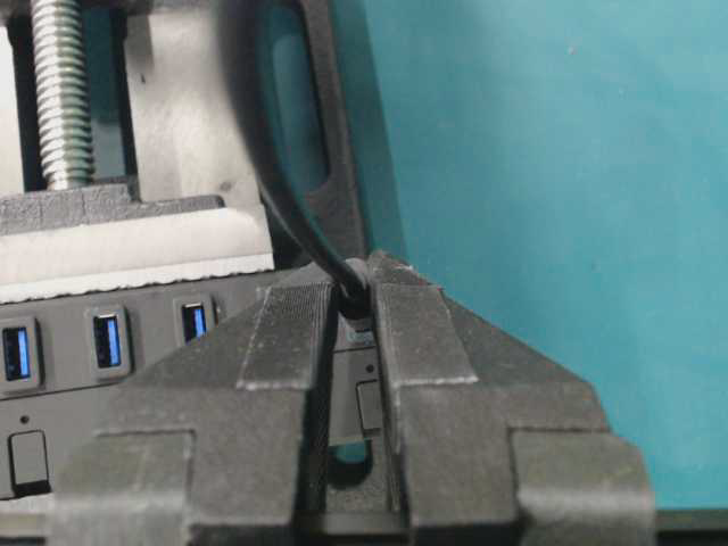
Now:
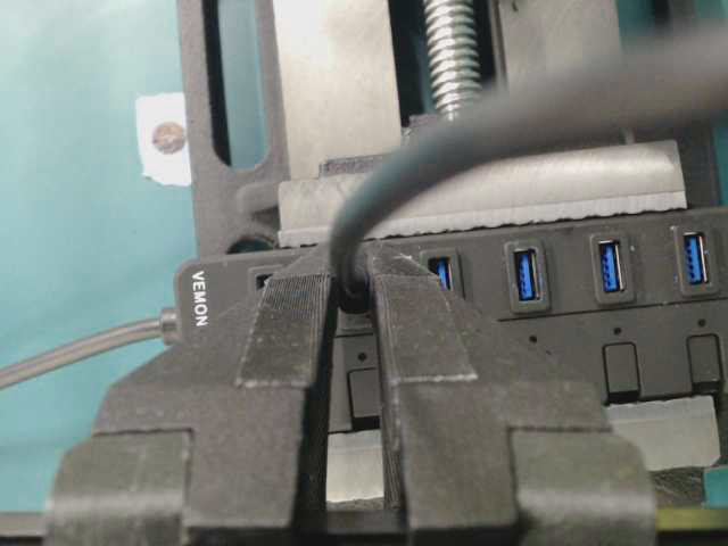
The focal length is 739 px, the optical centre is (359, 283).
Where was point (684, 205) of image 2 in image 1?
[271, 266]
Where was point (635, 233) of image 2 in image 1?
[222, 296]
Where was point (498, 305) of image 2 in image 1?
[79, 373]
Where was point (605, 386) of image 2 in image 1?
hidden
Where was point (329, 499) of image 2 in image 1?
out of view
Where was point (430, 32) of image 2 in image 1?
[40, 101]
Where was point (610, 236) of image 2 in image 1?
[195, 299]
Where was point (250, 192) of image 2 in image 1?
out of view
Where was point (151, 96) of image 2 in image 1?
out of view
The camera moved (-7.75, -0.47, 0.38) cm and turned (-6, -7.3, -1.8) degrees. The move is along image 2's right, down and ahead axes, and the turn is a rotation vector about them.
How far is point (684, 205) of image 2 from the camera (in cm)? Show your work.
Match in image 1: (271, 266)
Lens distortion: small
With the camera's turn undone = (271, 266) rotated by (6, 7.3, 1.8) degrees = (367, 187)
Disparity in x = 367 - 684 = -317 px
Pixels from centre = 367 - 359 = 8 px
Depth = (focal length * move right - pixels from centre * move ahead) / disparity = (739 * (-7.75) - 8 * 0.38) / (-317) = (-5727.25 - 3.04) / (-317) = -5730.29 / (-317) = 18.1 cm
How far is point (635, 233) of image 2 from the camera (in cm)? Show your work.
Match in image 1: (222, 296)
Lens distortion: small
With the camera's turn undone = (222, 296) rotated by (6, 7.3, 1.8) degrees = (318, 216)
Disparity in x = 318 - 635 = -317 px
Pixels from centre = 318 - 359 = -41 px
Depth = (focal length * move right - pixels from centre * move ahead) / disparity = (739 * (-7.75) - (-41) * 0.38) / (-317) = (-5727.25 - (-15.58)) / (-317) = -5711.67 / (-317) = 18.0 cm
